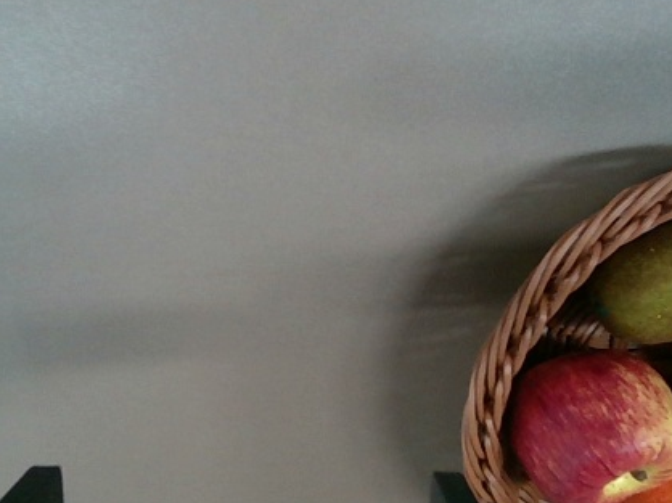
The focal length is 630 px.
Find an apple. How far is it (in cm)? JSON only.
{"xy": [600, 433], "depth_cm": 25.2}
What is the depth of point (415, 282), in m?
0.322
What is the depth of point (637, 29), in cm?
27.9
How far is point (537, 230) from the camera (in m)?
0.310
